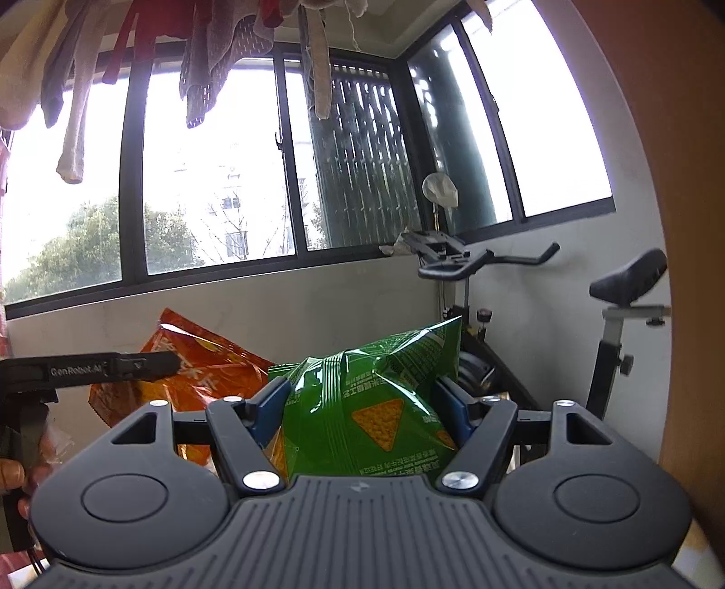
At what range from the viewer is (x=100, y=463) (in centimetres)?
4.9

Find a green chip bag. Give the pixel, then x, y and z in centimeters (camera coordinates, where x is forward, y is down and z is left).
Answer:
(376, 399), at (10.6, 3.2, -0.4)

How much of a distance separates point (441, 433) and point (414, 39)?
222.1 centimetres

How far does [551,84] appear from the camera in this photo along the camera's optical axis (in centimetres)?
101.7

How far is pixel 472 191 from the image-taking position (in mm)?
1577

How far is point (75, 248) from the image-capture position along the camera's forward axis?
3.366 ft

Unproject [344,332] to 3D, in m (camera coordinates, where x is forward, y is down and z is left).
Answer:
(1.388, 0.131, 0.076)

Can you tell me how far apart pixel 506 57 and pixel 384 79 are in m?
0.928

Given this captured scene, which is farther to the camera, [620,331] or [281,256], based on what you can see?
[281,256]

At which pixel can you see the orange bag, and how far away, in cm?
(213, 372), 26.2 cm

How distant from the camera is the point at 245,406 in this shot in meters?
0.098

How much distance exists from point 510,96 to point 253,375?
1.572 metres

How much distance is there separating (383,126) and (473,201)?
740mm

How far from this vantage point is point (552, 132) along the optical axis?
1094 millimetres

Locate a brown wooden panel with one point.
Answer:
(680,227)

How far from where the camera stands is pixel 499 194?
1.428 m

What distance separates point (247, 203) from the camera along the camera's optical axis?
1397mm

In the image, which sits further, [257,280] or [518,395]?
[257,280]

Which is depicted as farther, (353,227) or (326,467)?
(353,227)

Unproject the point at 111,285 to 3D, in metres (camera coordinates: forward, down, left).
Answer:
(1.093, -0.062, 1.021)
